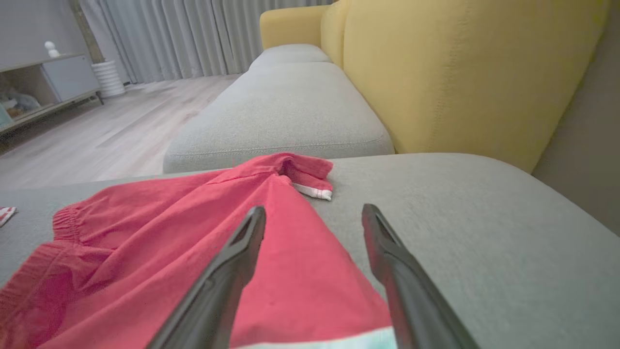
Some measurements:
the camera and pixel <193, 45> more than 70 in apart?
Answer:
Yes.
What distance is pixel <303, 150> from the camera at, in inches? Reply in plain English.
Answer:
In camera coordinates, pixel <303, 150> has a depth of 21 in.
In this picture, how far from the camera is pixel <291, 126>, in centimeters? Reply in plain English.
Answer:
Along the camera's viewing axis, pixel <291, 126> is 57 cm out.
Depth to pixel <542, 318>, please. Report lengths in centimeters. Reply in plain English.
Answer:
The distance from the camera to pixel <542, 318> is 17 cm.
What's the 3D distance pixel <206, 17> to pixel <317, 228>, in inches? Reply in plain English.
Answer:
The straight-line distance between pixel <206, 17> and pixel <317, 228> is 143 in.
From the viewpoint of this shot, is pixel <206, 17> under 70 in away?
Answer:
No.
